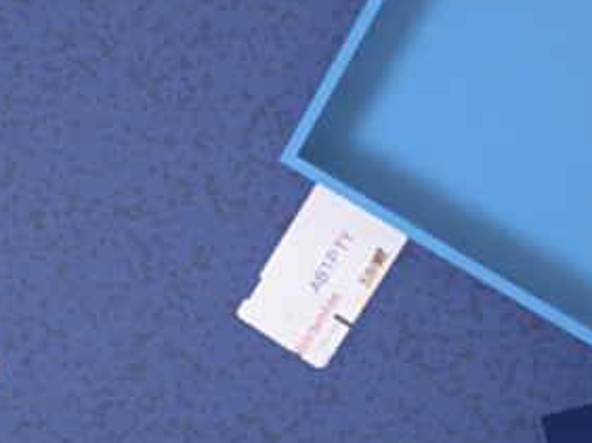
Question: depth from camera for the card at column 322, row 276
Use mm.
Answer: 352 millimeters

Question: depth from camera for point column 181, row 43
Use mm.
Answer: 355 millimeters

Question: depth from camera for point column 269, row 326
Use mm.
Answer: 363 millimeters

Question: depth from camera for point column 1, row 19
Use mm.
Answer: 377 millimeters

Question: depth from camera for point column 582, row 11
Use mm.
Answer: 300 millimeters

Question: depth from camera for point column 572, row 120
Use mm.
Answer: 308 millimeters

